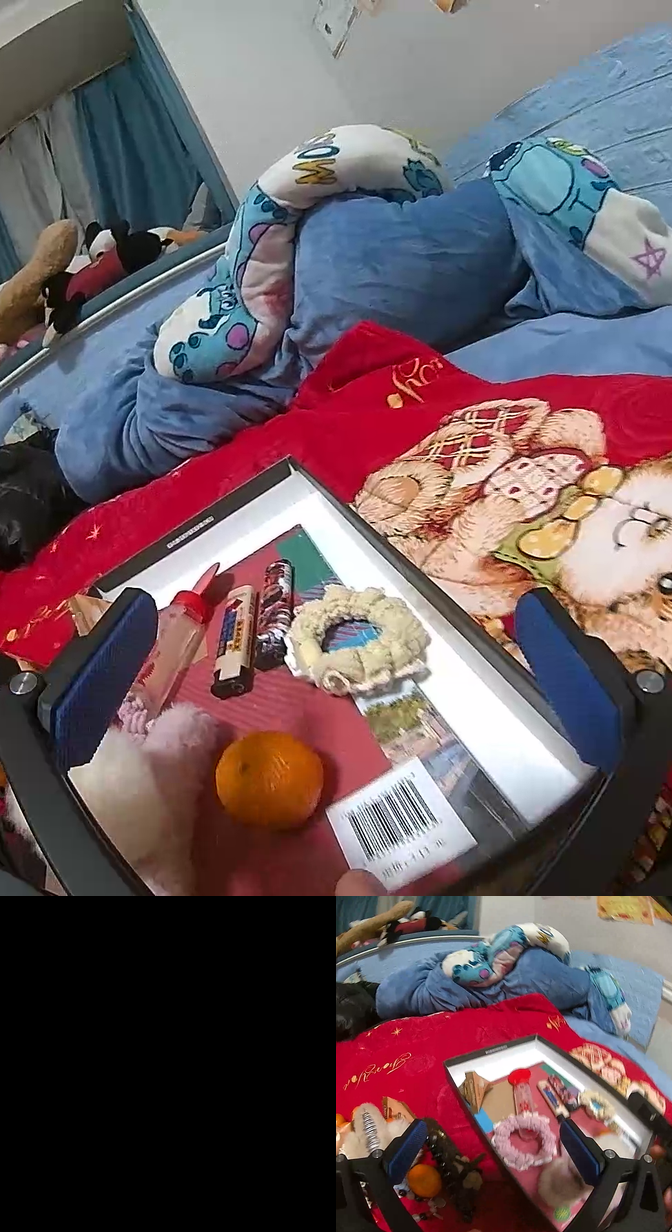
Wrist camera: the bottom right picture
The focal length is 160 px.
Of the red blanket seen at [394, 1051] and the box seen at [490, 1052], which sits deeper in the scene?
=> the red blanket
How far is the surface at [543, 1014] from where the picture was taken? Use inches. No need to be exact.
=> 19 inches
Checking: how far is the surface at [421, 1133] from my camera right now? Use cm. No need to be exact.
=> 9 centimetres
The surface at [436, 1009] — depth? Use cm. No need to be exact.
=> 54 centimetres
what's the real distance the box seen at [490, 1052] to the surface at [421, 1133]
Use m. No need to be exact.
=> 0.22 metres
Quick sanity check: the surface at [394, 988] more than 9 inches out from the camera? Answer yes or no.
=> yes
